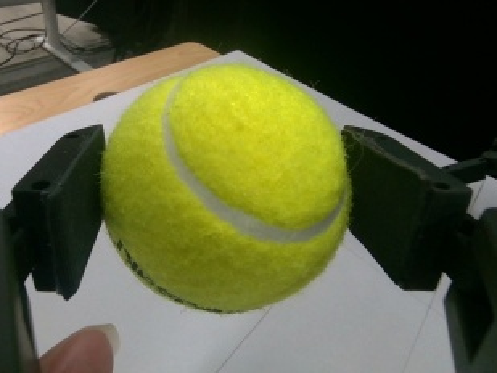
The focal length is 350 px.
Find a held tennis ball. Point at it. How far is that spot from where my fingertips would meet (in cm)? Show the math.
Where the fingertips would meet: pixel (214, 165), depth: about 10.8 cm
Held tennis ball: pixel (224, 184), depth: about 6.3 cm
Forward = object depth - fingertip depth = 6.3 - 10.8 = -4.5 cm
Right of the fingertips: about 0.0 cm
Down from the fingertips: about 0.5 cm
Straight-line distance = sqrt(forward^2 + right^2 + down^2) = sqrt((-4.5)^2 + 0.0^2 + 0.5^2) = 4.5 cm
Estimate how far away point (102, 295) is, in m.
0.245
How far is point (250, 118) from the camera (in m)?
0.067
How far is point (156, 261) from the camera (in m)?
0.070
